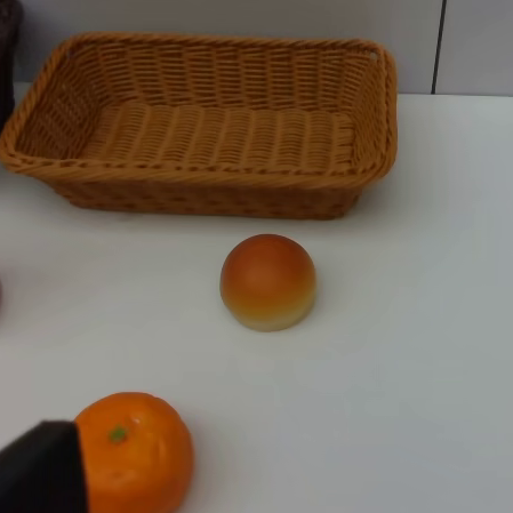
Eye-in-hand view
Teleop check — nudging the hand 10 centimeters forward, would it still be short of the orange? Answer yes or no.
yes

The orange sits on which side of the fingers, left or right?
For the orange, it's left.

